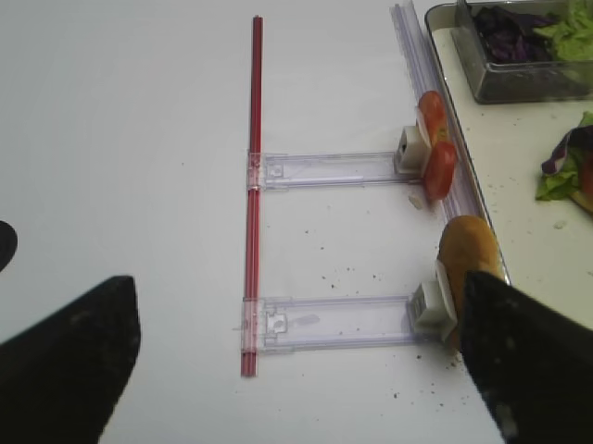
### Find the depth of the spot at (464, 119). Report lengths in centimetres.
43.6 centimetres, roughly.

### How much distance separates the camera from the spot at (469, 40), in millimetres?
Around 460 millimetres.

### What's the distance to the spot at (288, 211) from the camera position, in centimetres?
Its depth is about 38.4 centimetres.

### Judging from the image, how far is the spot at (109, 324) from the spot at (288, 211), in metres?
Around 0.283 metres, point to point.

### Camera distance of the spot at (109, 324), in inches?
Approximately 4.1 inches.

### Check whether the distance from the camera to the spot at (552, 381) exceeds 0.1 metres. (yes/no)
No

